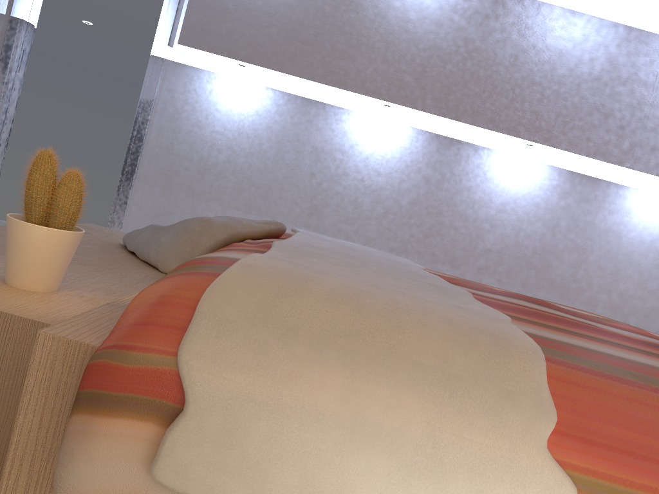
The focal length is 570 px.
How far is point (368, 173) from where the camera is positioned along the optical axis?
375 cm

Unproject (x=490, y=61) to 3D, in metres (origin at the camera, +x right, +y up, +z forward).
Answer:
(0.99, 1.14, 3.50)

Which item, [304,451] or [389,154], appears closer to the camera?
[304,451]

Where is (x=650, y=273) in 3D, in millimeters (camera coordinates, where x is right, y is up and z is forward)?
(2132, -173, 3793)

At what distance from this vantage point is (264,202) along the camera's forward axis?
376 cm

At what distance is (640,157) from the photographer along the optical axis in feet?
11.6

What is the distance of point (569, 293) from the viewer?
3.80 meters

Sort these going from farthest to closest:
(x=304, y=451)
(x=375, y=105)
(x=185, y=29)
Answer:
1. (x=375, y=105)
2. (x=185, y=29)
3. (x=304, y=451)

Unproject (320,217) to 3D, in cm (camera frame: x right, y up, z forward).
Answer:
(-6, 20, 377)

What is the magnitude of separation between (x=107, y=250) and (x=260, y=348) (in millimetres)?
1303

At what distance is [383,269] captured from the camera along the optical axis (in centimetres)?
133

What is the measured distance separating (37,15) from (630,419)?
421 centimetres

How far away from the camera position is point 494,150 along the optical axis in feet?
12.3

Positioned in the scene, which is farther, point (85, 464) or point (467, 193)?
point (467, 193)

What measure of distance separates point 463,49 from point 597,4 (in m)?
0.86

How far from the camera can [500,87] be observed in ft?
11.5

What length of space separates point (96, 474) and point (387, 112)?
333 centimetres

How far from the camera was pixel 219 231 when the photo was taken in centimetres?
177

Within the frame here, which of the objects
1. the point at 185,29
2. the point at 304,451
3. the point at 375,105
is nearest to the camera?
the point at 304,451

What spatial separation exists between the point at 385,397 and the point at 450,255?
3174mm

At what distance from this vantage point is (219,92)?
3.72 meters

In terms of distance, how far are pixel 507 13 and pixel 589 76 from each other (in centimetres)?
63

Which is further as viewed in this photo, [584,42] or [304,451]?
[584,42]
